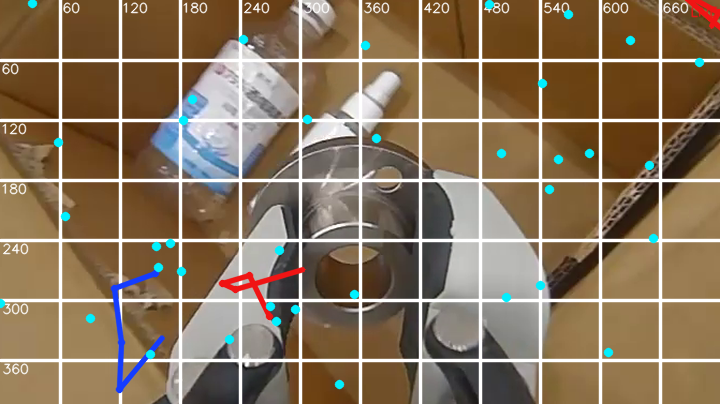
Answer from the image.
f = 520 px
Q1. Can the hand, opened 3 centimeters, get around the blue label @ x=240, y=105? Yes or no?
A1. no

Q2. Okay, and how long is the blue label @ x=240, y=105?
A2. That's around 9.0 centimeters.

